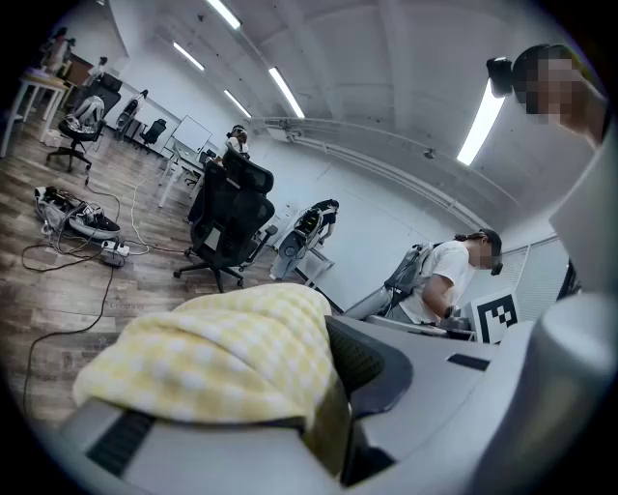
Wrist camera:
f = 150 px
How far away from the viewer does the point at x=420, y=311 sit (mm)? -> 575 millimetres
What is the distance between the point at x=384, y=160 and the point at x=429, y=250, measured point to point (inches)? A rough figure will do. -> 111 inches
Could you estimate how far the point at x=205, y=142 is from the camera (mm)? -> 3905 millimetres
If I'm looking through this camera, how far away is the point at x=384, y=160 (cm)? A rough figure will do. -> 260 centimetres
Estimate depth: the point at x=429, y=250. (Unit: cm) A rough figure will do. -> 66 centimetres
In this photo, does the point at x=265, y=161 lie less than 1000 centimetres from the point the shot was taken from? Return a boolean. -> True
